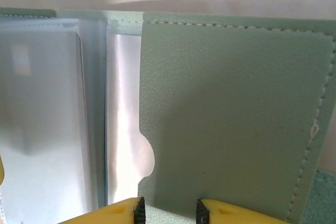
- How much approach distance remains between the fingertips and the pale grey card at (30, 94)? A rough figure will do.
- approx. 2cm
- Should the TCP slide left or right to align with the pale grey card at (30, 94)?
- left
